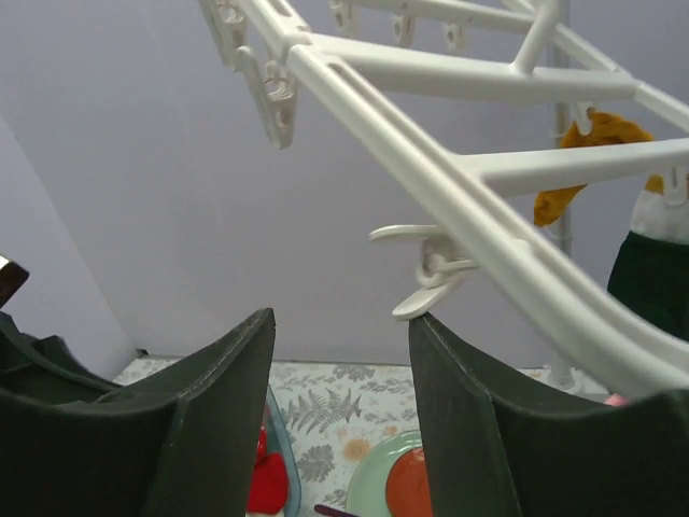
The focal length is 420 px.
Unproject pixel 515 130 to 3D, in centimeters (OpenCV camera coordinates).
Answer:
(22.1, -17.2, 54.5)

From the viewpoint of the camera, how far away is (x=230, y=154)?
68.8 centimetres

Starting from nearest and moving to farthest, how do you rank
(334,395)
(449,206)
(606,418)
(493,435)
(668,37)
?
(606,418)
(493,435)
(449,206)
(668,37)
(334,395)

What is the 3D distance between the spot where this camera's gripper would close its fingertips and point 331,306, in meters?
0.62

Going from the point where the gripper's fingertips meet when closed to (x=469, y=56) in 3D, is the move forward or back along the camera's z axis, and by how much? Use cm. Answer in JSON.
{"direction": "forward", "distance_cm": 37.3}

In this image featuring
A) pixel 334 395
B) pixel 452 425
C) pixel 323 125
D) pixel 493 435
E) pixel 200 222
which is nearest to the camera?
pixel 493 435

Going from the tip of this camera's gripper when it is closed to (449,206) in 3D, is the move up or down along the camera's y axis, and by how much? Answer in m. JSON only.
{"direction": "up", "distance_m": 0.036}

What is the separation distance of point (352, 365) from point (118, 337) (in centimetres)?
58.7

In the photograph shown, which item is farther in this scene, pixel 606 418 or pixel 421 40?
pixel 421 40

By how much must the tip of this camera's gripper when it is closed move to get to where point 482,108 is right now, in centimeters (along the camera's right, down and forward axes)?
(18.1, -22.0, 39.8)

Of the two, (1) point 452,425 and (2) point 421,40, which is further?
(2) point 421,40

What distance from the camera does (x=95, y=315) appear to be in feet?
3.07

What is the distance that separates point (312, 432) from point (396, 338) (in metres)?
0.21

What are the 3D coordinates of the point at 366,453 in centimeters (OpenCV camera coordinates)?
(3.1, 27.0, 59.6)

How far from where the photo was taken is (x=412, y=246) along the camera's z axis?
2.173ft

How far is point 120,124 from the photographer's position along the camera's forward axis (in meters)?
0.72

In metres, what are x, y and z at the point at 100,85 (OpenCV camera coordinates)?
(-0.407, -0.296, 0.696)

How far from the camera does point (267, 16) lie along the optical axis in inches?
7.23

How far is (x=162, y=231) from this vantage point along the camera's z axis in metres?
0.81

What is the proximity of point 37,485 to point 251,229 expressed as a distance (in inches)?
28.64

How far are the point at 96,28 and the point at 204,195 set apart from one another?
0.973ft

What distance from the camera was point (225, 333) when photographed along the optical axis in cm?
89.5

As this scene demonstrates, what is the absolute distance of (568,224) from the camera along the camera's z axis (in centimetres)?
48.6

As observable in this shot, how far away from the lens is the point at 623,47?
469mm

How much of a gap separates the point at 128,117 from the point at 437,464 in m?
0.79

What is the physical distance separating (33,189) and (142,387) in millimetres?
960

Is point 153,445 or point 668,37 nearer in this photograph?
point 153,445
